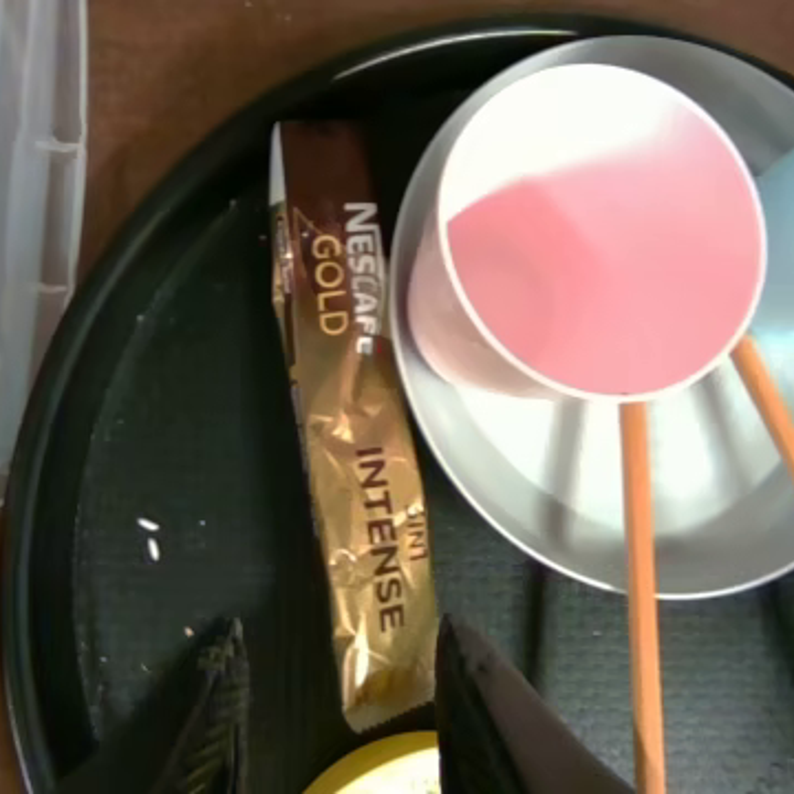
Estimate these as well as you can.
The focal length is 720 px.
Fingertips: closer than 0.09 m to the pink cup? Answer yes or no. No.
